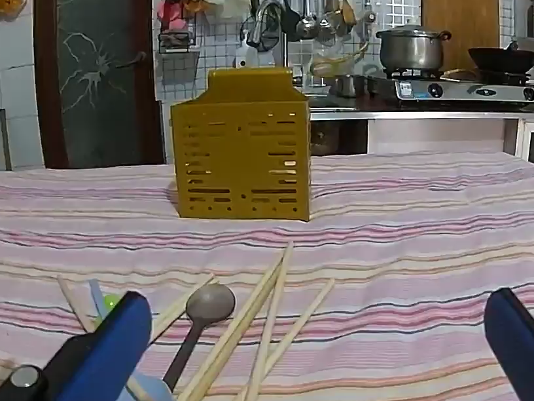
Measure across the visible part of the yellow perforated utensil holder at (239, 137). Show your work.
Real size ≈ 15.2 cm
Edges: (173, 144), (309, 144)
Apparent size = 309 − 173 = 136 px
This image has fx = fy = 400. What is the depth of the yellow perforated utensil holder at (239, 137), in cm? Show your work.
Depth = focal length × real size / apparent size = 400 × 15.2 / 136 = 44.7 cm
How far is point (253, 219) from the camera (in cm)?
44.6
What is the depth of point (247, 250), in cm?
36.5
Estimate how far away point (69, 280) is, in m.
0.30
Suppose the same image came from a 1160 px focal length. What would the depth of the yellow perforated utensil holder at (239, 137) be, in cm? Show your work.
Depth = focal length × real size / apparent size = 1160 × 15.2 / 136 = 129.6 cm
